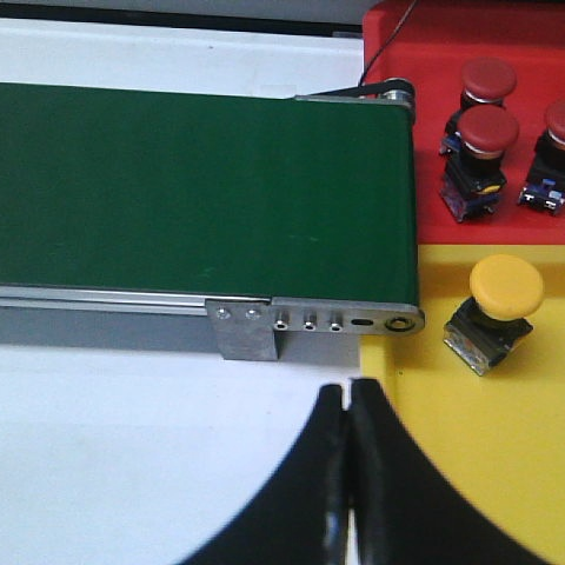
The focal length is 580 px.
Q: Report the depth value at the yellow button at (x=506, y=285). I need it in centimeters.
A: approx. 29.4 centimeters
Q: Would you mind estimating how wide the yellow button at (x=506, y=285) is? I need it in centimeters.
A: approx. 3.6 centimeters
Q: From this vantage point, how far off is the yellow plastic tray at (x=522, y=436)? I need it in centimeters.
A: approx. 32.9 centimeters
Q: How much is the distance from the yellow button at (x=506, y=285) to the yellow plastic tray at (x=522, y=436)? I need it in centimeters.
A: approx. 9.4 centimeters
